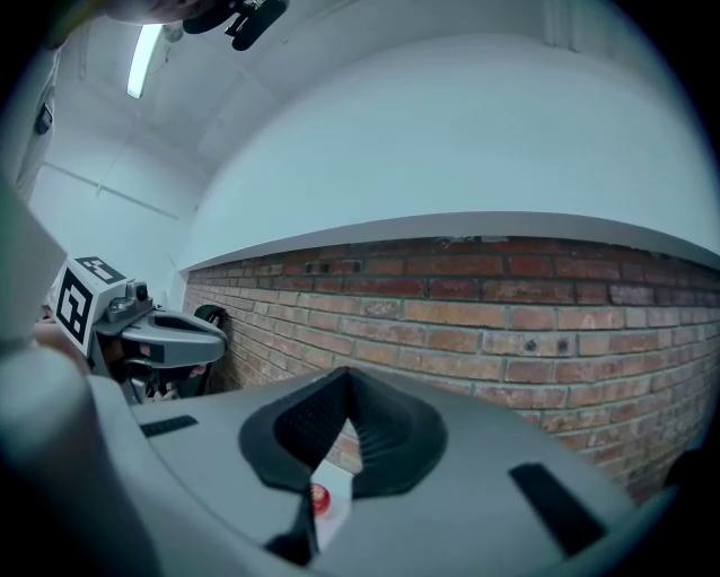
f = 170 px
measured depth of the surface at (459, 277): 14.1 in
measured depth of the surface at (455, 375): 12.7 in
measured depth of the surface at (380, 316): 16.9 in
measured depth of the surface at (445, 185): 10.8 in
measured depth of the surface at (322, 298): 20.7 in
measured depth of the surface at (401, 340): 15.5 in
